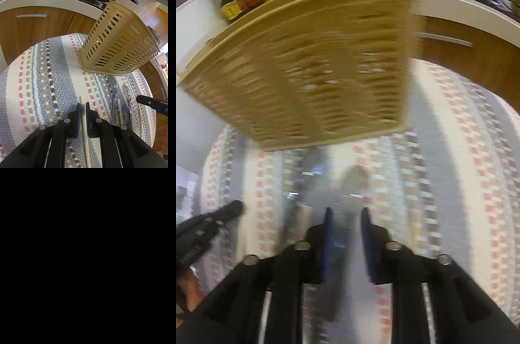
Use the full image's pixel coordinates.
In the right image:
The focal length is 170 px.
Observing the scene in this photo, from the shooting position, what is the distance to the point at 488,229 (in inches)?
4.75

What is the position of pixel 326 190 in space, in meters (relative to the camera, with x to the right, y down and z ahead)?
(-0.022, 0.019, 0.171)

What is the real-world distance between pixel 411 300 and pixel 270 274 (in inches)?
2.42

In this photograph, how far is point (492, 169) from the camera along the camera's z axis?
5.36 inches

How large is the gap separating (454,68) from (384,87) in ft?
1.012

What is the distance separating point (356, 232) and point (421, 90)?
18.3cm

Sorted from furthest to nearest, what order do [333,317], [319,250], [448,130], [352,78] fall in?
[448,130]
[333,317]
[352,78]
[319,250]

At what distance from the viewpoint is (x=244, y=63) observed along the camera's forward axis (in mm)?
73

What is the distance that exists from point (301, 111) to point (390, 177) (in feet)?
0.331

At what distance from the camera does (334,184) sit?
17.1 cm

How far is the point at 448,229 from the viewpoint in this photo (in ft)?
0.436

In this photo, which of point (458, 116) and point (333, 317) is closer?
point (333, 317)

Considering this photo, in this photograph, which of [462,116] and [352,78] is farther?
[462,116]

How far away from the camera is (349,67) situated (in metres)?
0.091

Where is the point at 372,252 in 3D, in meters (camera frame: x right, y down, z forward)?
(0.012, 0.040, 0.078)

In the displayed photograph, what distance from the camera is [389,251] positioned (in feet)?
0.248

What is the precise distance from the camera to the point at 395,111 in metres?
0.141
